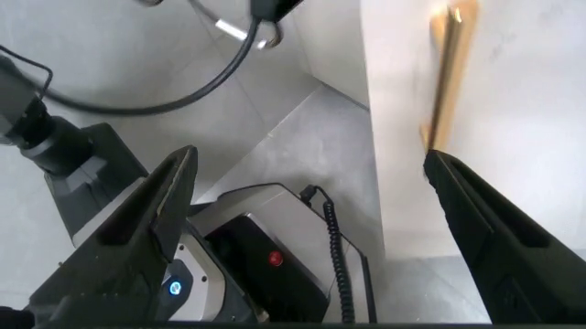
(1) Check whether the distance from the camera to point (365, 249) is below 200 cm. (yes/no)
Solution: Yes.
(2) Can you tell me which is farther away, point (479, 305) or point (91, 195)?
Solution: point (479, 305)
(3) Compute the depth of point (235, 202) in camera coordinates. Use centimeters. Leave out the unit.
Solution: 67.3
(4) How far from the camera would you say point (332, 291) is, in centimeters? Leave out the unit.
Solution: 52.2
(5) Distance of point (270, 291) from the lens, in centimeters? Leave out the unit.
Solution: 56.9
